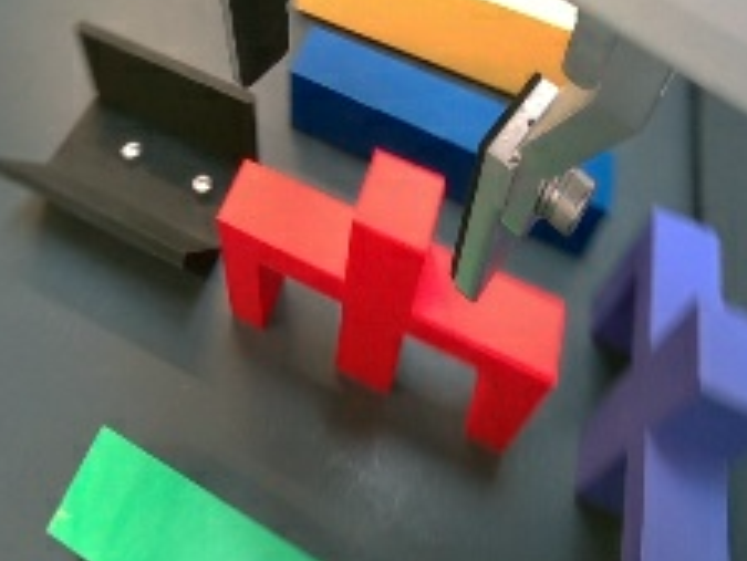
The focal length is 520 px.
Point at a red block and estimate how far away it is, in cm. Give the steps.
Location: (380, 257)
Edges: (230, 190), (556, 361)
Apparent span = √((556 - 230)² + (361 - 190)²) = 368 px
True span ≈ 15.5 cm
Distance = focal length · true span / apparent span = 520 · 15.5 / 368 = 21.9 cm
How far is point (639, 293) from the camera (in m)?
0.246
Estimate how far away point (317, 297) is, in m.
0.300
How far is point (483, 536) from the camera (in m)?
0.249
